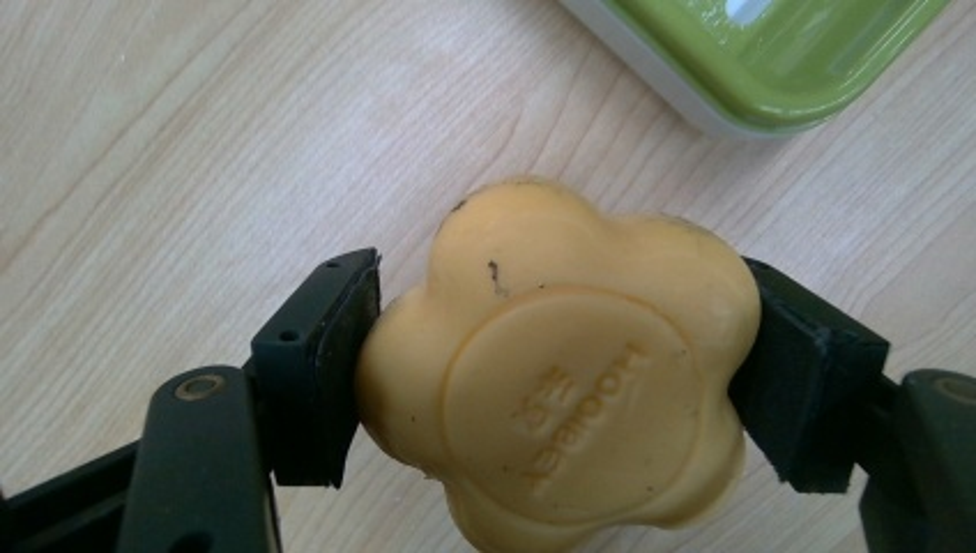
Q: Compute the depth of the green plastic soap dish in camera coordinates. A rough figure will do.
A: Approximately 11 cm.
